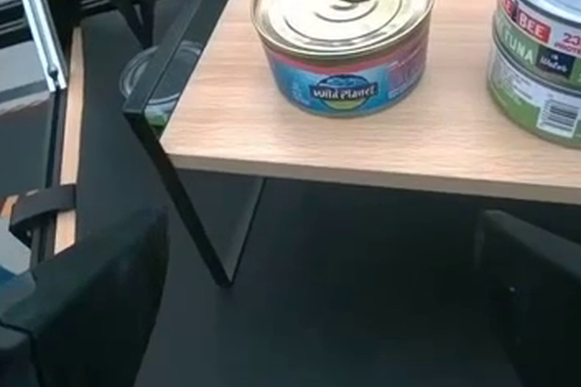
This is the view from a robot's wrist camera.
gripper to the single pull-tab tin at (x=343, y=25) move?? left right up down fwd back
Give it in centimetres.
right 2, up 2, forward 15
